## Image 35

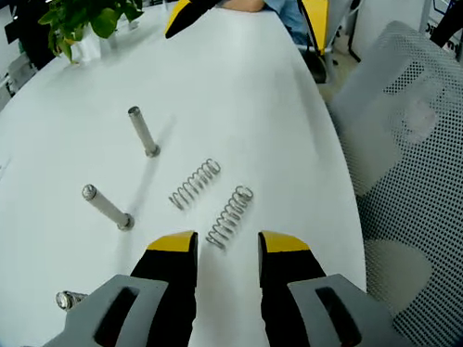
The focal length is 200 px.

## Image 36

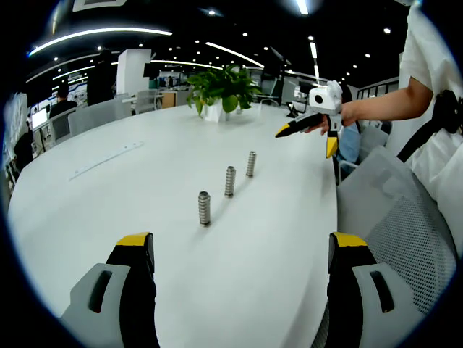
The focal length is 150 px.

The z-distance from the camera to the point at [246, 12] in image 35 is 60 cm.
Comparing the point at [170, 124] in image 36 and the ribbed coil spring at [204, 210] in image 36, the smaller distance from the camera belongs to the ribbed coil spring at [204, 210] in image 36.
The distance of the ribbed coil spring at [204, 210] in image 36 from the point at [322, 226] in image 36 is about 20 cm.
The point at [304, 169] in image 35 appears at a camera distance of 18 cm.
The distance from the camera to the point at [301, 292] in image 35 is 6 cm.
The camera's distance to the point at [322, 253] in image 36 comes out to 18 cm.
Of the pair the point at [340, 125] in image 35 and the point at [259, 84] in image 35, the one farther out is the point at [259, 84] in image 35.
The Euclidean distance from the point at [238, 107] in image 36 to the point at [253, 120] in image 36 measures 21 cm.
